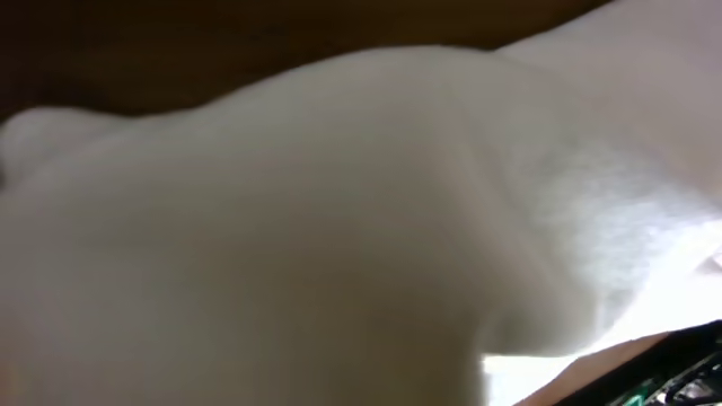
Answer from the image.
Which one is closer up, pixel (612, 380) or pixel (390, 318)? Answer in a sentence.
It looks like pixel (390, 318) is nearer.
Which one is closer up, pixel (394, 312) or pixel (642, 349)? Answer in a sentence.
It looks like pixel (394, 312) is nearer.
Measure the straight-line distance from pixel (394, 312) to pixel (679, 365). Use centimeters. Answer in a sentence.
The distance is about 45.9 centimeters.
